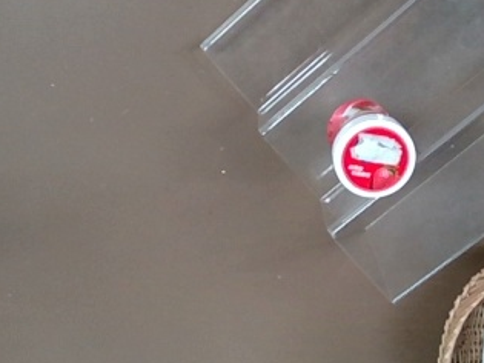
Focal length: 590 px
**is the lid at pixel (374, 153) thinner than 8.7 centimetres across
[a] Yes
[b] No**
a

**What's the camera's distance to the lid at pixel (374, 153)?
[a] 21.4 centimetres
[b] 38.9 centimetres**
b

